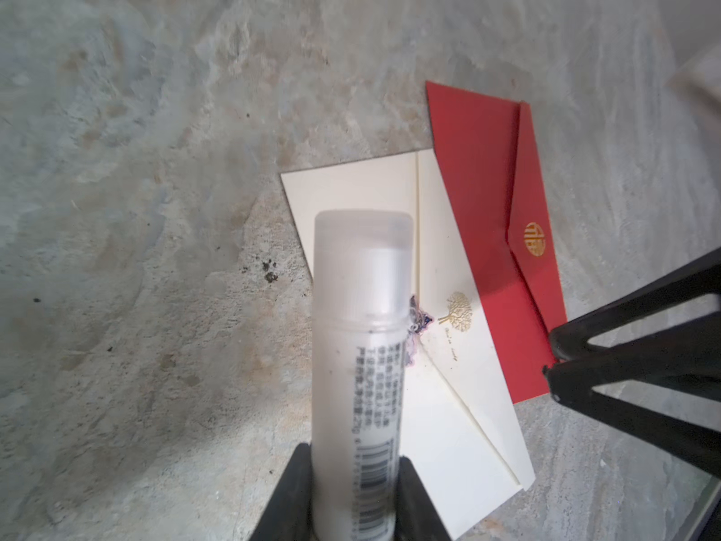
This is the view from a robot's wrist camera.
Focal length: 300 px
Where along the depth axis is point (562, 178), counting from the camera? Roughly 288 millimeters.
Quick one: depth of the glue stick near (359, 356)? Depth: 68 millimeters.
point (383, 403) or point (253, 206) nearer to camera That's point (383, 403).
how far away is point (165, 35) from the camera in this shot I'd say 156 millimeters.
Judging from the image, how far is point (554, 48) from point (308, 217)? Roughly 312 millimeters in a straight line.
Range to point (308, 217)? It's 169 millimeters away.
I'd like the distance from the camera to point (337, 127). Close to 192 millimeters.
